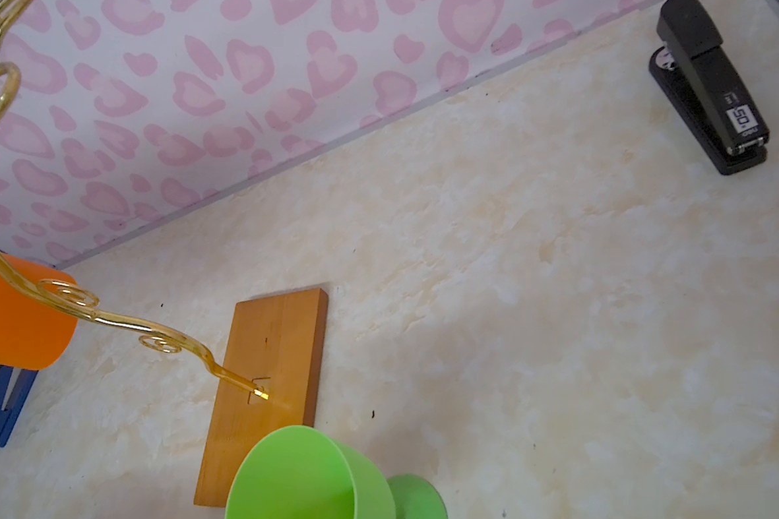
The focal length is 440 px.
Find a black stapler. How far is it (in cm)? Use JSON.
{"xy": [692, 69], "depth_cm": 36.9}
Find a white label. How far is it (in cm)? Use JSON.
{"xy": [745, 121], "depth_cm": 34.2}
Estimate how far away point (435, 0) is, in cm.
49.3
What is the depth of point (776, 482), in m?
0.279
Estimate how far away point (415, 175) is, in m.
0.519
